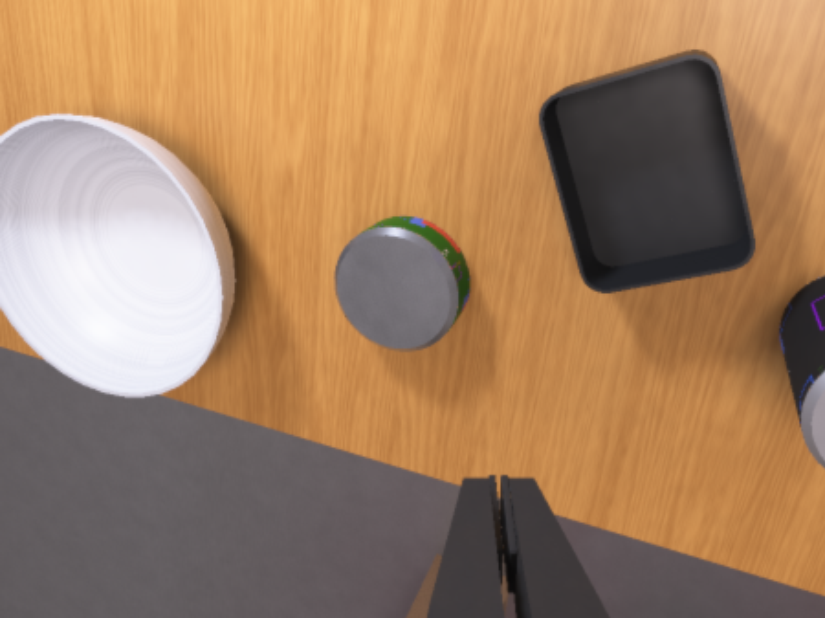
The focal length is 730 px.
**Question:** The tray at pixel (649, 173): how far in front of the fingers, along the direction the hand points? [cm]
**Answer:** roughly 29.9 cm

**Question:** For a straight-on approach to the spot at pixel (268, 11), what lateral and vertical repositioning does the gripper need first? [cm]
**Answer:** left: 12.2 cm / up: 8.2 cm

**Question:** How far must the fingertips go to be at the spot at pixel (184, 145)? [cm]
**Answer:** roughly 44.5 cm

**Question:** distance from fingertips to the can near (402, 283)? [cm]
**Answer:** roughly 32.4 cm

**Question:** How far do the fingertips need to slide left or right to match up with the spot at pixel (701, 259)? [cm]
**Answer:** right: 13.3 cm

